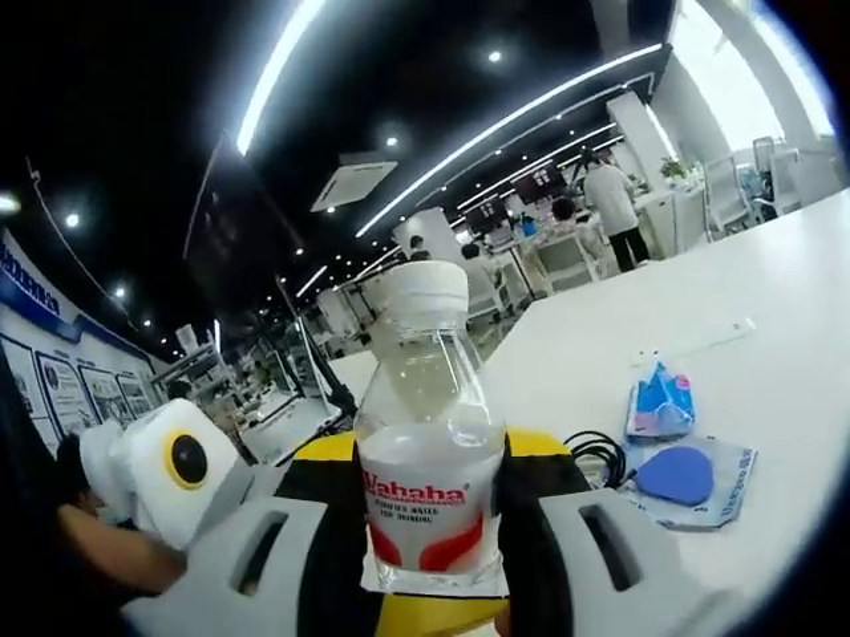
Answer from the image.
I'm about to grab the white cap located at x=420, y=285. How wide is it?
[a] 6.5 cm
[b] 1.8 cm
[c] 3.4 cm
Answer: [b]
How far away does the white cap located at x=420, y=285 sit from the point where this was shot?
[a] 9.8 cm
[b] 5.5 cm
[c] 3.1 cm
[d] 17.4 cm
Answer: [a]
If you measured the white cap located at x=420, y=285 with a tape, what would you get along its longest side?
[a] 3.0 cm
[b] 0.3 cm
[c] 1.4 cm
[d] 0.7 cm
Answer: [a]
